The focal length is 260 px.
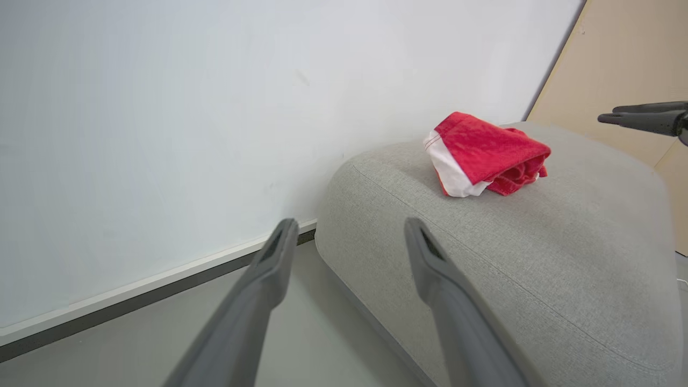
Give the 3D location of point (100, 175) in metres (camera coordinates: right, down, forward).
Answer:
(-0.353, -0.043, 0.367)

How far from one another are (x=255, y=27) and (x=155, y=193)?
1.025 ft

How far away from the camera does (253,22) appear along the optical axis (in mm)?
392

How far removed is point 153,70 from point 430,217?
0.439m

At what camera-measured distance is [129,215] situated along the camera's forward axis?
42.0 cm

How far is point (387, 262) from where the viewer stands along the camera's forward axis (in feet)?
1.379

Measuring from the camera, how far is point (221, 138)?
45.5 centimetres

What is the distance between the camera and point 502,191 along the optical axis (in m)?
0.409

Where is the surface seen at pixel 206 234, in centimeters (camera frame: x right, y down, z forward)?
(-28.4, 6.0, 53.9)

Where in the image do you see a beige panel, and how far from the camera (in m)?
[629,58], 0.950 m

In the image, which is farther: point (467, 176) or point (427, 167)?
point (427, 167)

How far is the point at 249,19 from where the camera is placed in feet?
1.266

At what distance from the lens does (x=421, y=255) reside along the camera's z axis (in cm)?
8.6

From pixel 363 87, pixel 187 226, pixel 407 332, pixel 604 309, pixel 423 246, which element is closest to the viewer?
pixel 423 246

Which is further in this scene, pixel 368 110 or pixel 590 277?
pixel 368 110

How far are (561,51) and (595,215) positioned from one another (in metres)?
1.280

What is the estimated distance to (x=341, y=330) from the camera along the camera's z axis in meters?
0.560

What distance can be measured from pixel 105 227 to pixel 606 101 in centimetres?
167.4
